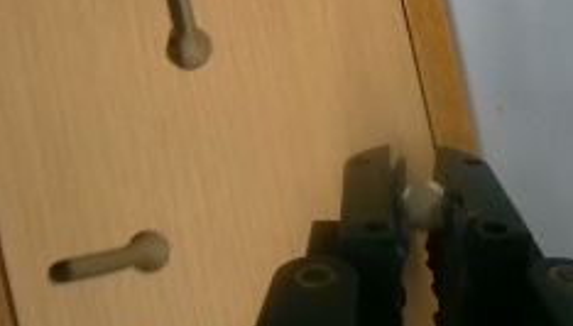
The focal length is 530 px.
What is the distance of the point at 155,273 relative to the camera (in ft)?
0.463

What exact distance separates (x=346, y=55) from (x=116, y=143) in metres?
0.063

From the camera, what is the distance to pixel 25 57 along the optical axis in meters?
0.146

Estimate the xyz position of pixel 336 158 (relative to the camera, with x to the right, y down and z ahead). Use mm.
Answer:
(13, -1, 137)

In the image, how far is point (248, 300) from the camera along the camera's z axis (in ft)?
0.420

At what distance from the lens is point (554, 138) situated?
134 millimetres

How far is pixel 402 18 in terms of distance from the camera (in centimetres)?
13.6

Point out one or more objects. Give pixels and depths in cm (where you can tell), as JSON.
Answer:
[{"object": "unmarked wooden board", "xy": [64, 148], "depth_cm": 14.5}, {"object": "small pale peg", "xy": [422, 202]}]

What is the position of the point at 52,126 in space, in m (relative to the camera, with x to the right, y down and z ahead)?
(-0.059, -0.009, 0.145)

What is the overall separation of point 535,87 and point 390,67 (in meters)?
0.039

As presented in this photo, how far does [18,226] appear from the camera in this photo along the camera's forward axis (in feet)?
0.476

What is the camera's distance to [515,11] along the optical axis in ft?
0.443

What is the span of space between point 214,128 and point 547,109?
3.46 inches

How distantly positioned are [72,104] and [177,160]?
30mm

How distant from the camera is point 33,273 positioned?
0.144 metres
